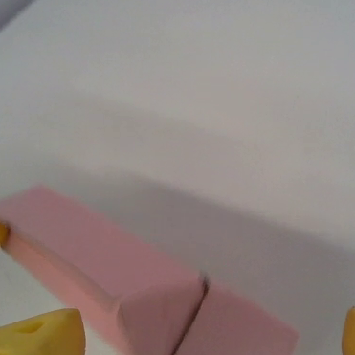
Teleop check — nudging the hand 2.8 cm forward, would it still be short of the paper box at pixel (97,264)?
Yes
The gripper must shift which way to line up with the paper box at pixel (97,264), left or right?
Easy: left.
